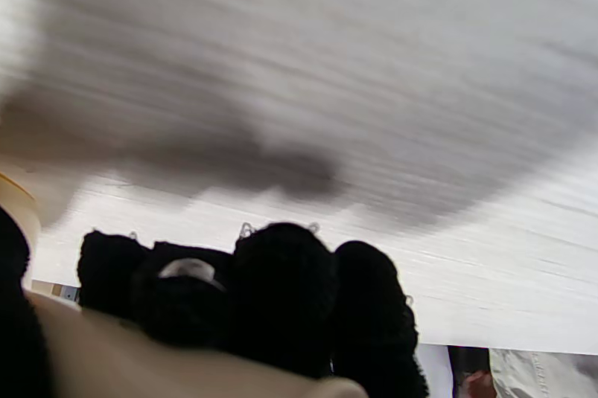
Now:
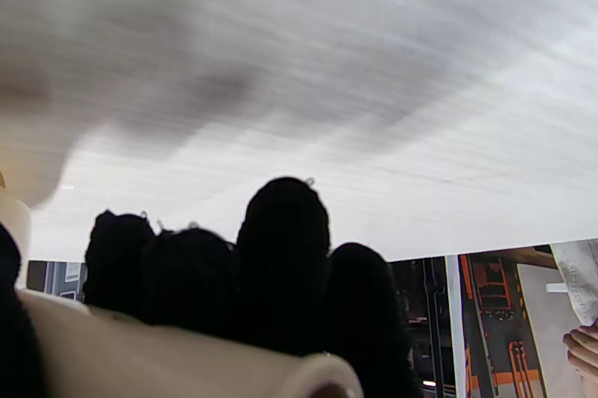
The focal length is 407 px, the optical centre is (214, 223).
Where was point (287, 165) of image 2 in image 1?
hidden
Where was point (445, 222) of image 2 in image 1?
[499, 327]
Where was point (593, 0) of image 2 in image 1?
[537, 267]
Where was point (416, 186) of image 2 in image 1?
[467, 308]
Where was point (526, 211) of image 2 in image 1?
[567, 331]
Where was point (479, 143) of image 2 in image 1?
[503, 297]
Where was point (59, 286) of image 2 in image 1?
hidden
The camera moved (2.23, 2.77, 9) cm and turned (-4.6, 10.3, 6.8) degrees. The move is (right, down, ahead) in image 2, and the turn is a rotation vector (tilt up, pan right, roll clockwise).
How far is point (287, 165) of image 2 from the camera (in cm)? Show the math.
Same point in image 1: hidden, so can't triangulate
Depth ≈ 13.4 cm
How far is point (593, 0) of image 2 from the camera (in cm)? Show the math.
Same point in image 1: (537, 267)
Lens distortion: too large to triangulate
Depth ≈ 6.4 cm
